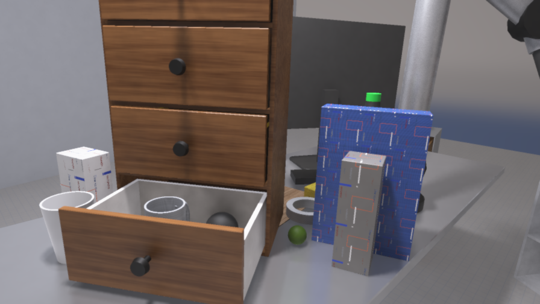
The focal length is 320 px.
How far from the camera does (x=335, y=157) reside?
0.639 m

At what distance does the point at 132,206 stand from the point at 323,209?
0.399m

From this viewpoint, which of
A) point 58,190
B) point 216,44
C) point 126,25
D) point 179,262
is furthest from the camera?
point 58,190

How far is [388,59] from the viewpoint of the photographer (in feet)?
4.004

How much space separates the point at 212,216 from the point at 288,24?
16.09 inches

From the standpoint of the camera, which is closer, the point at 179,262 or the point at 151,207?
the point at 179,262

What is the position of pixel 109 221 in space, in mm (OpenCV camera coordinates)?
(-240, 105, 487)

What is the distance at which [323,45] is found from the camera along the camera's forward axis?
1.121 m

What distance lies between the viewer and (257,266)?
607 millimetres

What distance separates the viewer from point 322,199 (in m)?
0.670

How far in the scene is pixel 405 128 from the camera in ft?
1.906

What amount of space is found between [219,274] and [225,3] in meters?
0.417

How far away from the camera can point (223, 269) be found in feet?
1.545

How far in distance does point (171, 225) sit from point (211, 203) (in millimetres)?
206

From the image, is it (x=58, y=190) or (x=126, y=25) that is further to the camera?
(x=58, y=190)

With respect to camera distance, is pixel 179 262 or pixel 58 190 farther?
pixel 58 190

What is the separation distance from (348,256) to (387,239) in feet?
0.339

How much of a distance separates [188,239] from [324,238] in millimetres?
327

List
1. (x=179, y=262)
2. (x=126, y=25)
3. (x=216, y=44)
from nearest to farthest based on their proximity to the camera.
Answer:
(x=179, y=262) → (x=216, y=44) → (x=126, y=25)

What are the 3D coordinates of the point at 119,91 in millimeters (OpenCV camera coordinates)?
(-274, -110, 588)

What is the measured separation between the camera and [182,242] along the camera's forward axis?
472mm

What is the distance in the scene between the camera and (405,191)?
608 mm

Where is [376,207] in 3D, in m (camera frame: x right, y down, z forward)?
(0.182, 0.094, 0.551)
